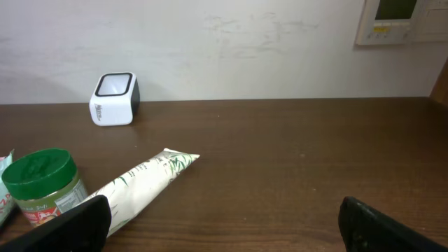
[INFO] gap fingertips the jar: 24.4 cm.
